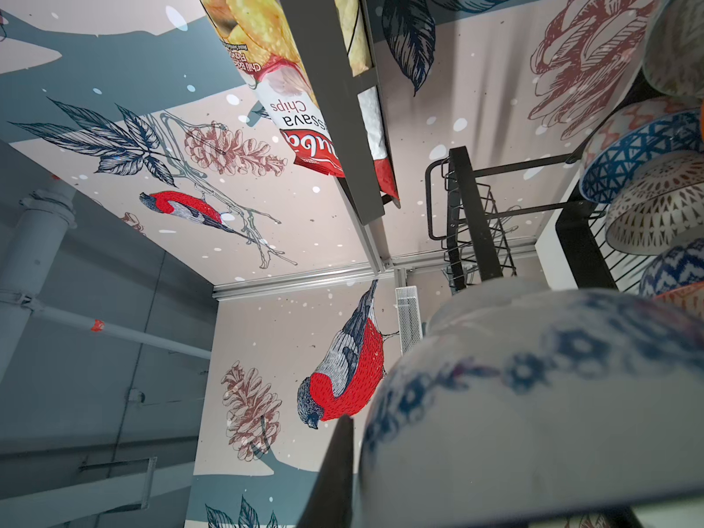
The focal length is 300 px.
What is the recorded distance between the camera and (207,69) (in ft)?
1.35

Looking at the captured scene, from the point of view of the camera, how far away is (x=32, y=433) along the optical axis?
204.7 centimetres

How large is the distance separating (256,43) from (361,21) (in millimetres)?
107

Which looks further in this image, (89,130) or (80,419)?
(80,419)

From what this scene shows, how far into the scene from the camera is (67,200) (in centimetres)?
162.8

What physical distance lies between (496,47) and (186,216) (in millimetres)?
658

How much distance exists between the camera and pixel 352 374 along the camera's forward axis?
2.568 ft

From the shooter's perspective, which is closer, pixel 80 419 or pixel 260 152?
pixel 260 152

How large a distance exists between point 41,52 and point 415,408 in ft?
1.95

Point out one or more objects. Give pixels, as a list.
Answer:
- bowl (564,412)

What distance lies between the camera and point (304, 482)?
718mm

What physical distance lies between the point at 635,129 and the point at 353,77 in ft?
0.82

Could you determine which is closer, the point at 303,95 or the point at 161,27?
the point at 303,95

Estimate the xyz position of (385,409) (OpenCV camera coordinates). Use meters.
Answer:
(0.008, 0.032, 0.069)

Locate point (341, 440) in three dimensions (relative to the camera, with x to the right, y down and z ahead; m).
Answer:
(-0.003, 0.045, 0.082)

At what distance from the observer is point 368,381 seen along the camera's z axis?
0.77 m

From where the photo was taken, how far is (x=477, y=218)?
27.9 cm

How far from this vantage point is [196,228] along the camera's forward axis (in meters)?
0.72
